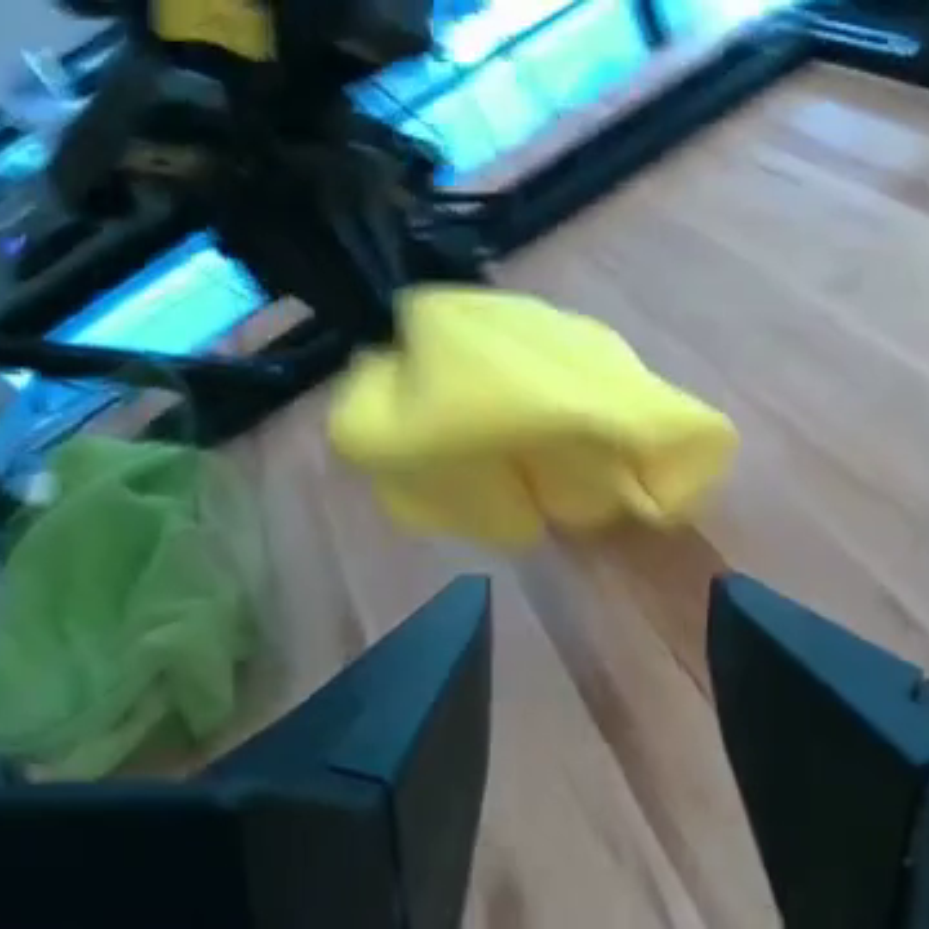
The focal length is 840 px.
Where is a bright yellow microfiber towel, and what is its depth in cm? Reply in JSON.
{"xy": [512, 427], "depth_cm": 29.0}
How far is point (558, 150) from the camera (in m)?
0.712
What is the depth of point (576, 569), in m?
0.421
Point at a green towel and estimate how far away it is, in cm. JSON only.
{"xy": [122, 605], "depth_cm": 43.3}
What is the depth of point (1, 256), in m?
1.037
